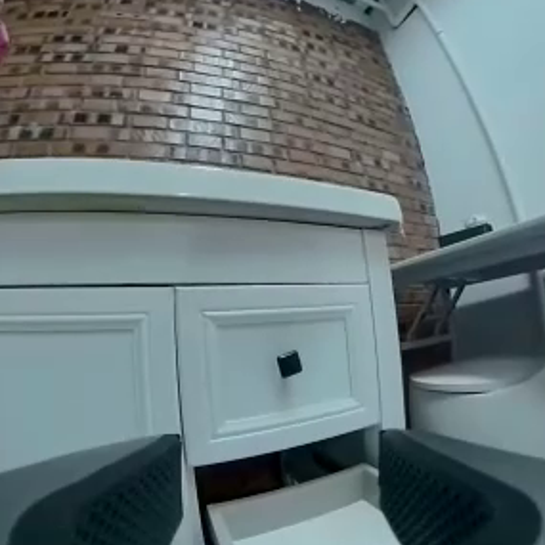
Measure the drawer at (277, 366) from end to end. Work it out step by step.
True size ≈ 21.0 cm
Endpoints: (273, 287), (282, 447)
Size in the image = √((282 - 273)² + (447 - 287)²) = 160 px
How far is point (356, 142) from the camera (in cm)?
112.0
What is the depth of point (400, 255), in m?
1.10
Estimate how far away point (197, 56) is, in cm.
94.0
